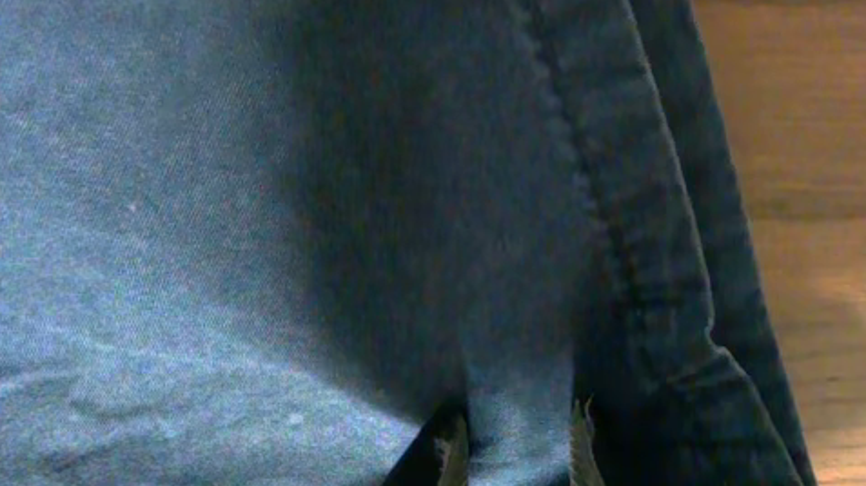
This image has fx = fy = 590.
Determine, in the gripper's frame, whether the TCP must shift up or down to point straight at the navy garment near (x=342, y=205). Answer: up
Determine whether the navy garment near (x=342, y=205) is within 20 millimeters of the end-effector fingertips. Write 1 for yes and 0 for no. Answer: 0
